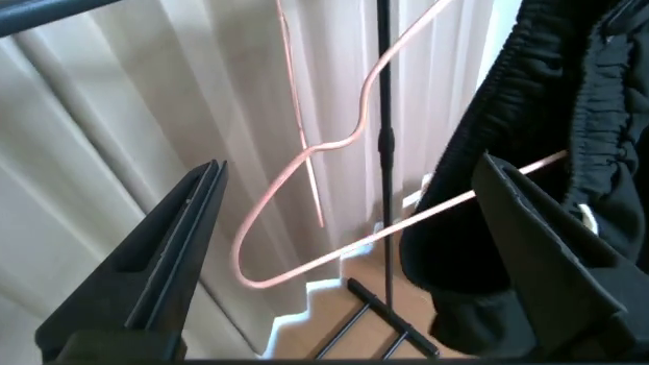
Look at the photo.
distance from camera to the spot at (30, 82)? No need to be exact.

46 cm from the camera.

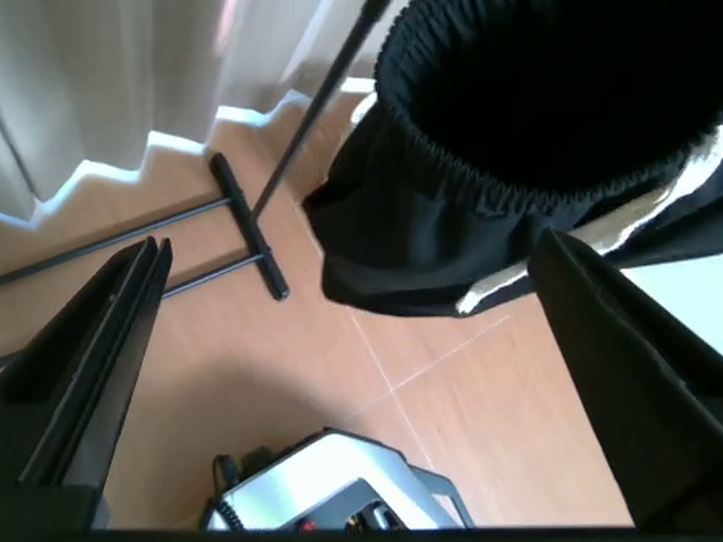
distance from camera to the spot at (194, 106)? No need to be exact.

110 cm from the camera.

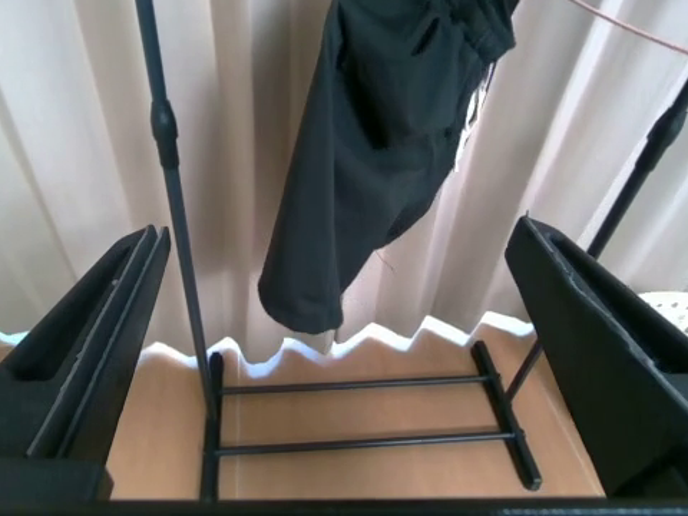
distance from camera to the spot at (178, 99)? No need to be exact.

84 cm from the camera.

